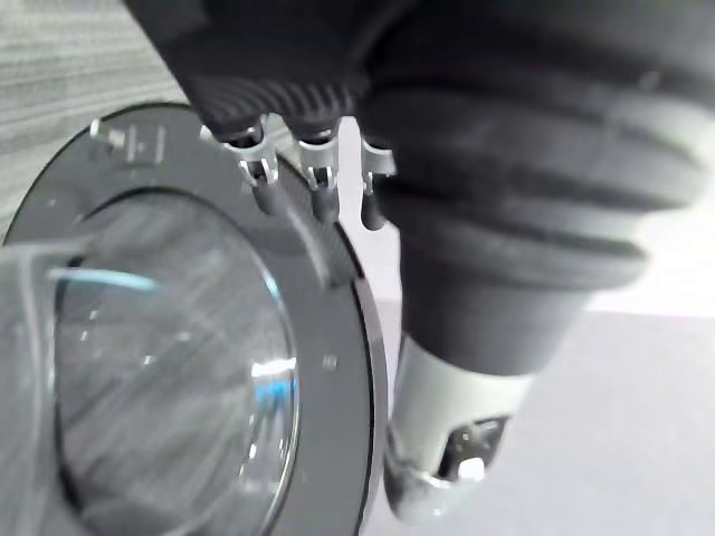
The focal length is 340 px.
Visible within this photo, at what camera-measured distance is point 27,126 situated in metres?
0.505

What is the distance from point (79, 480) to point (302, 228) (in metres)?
0.193

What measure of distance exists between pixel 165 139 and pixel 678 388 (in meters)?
1.276

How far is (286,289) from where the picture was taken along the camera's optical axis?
0.182 m

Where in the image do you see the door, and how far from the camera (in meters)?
(169, 369), 0.188 meters

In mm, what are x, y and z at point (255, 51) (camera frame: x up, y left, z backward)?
(42, 21, -63)

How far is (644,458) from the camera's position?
0.819 m

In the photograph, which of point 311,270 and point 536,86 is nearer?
point 536,86

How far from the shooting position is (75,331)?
0.685ft

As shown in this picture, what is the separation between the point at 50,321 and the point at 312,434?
0.607 feet

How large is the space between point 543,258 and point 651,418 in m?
1.158

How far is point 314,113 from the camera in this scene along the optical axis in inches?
2.97

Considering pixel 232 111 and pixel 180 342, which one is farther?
pixel 180 342

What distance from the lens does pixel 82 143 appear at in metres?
0.227

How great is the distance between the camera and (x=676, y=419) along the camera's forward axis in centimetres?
86.9

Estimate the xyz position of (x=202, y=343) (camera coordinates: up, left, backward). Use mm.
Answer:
(-37, 90, -187)

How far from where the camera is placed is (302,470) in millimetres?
163

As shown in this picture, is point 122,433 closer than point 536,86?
No
